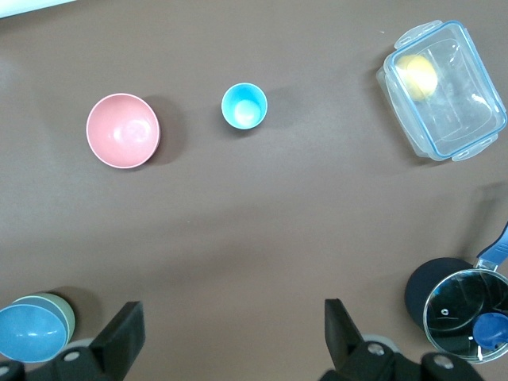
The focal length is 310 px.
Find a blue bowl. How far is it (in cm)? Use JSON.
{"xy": [244, 102], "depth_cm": 57.5}
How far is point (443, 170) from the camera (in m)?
0.58
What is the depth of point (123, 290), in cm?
63.8
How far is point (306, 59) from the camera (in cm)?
57.5
